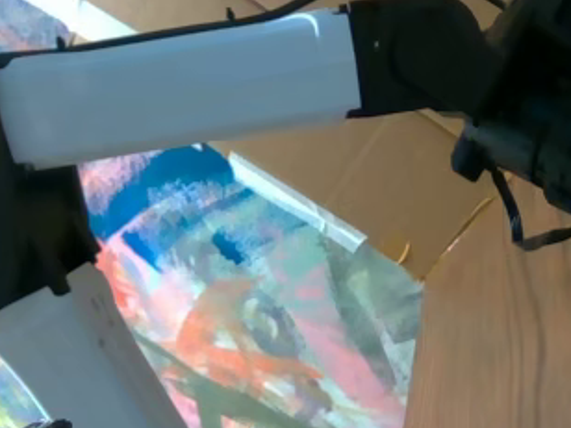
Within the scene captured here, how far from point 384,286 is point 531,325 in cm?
44.2

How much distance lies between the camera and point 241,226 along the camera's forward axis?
0.967m

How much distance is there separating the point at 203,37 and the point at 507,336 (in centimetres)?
39.5

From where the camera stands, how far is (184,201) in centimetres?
97.6

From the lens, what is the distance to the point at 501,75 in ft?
0.930

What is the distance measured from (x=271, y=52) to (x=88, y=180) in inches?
30.98

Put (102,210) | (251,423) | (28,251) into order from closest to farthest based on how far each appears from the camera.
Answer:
(28,251) → (102,210) → (251,423)

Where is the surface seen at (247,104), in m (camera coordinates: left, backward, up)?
(0.017, -0.294, 0.052)

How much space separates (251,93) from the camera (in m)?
0.293

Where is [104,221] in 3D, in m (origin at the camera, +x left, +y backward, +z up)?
(0.299, -1.044, -0.013)

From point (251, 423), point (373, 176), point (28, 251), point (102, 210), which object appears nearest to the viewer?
point (28, 251)

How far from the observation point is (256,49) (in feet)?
0.948

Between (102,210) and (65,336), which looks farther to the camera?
(102,210)

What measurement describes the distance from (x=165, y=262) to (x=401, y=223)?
42.1 centimetres

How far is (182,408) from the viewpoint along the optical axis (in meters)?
1.232

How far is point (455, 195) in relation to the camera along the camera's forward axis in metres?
0.811

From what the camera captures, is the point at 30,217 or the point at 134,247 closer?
the point at 30,217

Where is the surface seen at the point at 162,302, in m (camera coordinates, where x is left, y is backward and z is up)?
(0.217, -1.100, -0.160)

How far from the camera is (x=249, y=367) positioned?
1120mm

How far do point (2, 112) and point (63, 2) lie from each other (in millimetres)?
681

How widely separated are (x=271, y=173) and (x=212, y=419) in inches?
23.48

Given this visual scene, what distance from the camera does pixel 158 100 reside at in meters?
0.297

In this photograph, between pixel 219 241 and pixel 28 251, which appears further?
pixel 219 241
